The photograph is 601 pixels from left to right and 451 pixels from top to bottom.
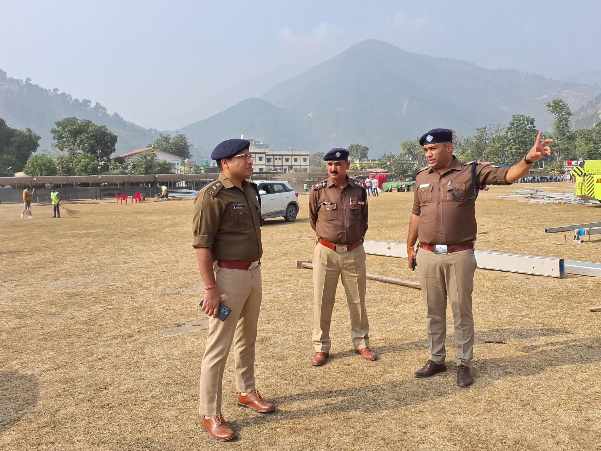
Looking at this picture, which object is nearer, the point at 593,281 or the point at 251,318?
the point at 251,318

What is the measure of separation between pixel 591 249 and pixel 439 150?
27.0 ft

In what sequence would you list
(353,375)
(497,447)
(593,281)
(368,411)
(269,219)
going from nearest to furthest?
(497,447) < (368,411) < (353,375) < (593,281) < (269,219)

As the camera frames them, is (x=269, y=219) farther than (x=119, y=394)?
Yes

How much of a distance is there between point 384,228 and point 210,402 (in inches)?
538

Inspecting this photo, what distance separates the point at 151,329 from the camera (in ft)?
20.4

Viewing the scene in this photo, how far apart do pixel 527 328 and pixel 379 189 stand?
191ft

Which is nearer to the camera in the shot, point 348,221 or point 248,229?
point 248,229

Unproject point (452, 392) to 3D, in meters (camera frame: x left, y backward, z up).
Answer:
(-1.28, -3.94, -1.41)

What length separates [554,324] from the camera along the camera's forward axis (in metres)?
5.47

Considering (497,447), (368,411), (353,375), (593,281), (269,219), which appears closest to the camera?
(497,447)

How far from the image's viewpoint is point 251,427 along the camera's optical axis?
3.61m

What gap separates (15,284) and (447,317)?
8113mm

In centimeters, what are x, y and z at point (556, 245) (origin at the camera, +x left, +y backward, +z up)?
(-625, -1120, -48)

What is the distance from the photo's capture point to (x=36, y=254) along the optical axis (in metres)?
13.6

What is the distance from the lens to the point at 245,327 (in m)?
3.78

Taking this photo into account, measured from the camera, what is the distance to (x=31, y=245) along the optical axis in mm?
15686

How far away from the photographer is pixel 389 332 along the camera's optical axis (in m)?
5.57

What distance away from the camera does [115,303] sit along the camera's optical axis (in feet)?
25.3

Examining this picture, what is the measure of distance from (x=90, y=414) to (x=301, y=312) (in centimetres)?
314

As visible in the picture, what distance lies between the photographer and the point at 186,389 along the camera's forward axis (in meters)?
4.34

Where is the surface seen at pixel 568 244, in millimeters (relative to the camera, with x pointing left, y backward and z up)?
(-6526, -11144, -471)

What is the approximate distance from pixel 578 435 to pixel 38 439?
151 inches
